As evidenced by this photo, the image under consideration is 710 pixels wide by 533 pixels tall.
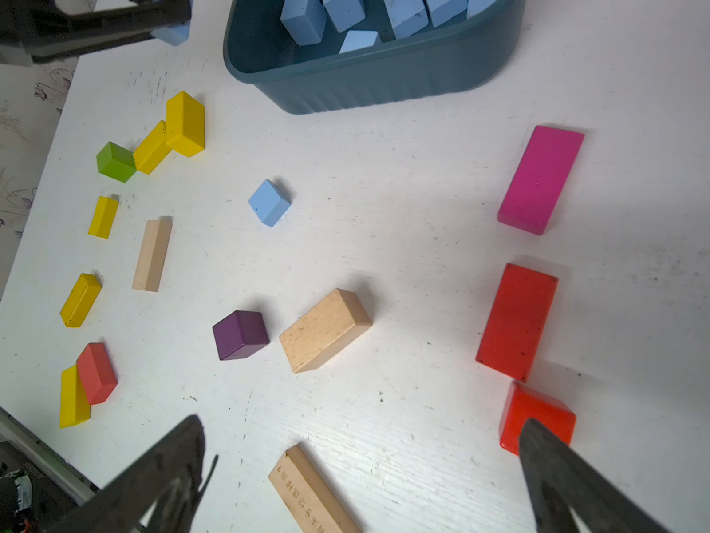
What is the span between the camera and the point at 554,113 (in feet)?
0.65

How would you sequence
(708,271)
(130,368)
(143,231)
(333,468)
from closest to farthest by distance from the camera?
(708,271) < (333,468) < (130,368) < (143,231)

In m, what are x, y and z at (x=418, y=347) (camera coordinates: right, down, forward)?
(0.045, 0.053, 0.209)

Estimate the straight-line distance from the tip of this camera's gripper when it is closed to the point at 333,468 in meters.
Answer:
0.15

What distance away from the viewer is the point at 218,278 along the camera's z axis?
0.999ft

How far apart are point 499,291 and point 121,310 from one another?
1.352 feet

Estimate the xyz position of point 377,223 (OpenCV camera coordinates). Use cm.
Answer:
(1.8, -3.2, 24.0)

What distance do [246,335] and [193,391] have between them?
0.337 ft

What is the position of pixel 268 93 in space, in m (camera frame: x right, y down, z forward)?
(-0.075, -0.140, 0.262)

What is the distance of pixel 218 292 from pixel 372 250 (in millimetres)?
168

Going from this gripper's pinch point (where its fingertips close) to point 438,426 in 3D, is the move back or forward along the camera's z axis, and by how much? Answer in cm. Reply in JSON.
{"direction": "forward", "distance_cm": 10.0}

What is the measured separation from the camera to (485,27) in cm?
17.5

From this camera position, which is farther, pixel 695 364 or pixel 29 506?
pixel 29 506

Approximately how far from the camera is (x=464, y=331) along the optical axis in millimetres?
199

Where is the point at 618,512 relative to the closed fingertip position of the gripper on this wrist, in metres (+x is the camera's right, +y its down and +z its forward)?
(0.051, -0.004, -0.036)

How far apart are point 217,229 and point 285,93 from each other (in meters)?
0.15

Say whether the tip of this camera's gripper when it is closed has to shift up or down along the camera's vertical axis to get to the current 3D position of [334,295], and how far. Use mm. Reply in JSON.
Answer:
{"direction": "up", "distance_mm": 31}

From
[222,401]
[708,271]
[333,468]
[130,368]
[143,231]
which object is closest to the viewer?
[708,271]

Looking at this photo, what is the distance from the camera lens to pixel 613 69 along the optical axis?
0.620 ft

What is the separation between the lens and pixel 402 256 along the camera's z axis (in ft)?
0.74

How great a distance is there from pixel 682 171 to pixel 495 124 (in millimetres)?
108

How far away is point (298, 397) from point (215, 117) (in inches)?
12.12

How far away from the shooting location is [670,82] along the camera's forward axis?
175 millimetres

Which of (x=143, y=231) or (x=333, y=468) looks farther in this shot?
(x=143, y=231)

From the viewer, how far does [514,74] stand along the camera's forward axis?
0.705 ft

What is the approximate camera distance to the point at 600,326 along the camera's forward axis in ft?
0.55

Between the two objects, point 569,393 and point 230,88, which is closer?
point 569,393
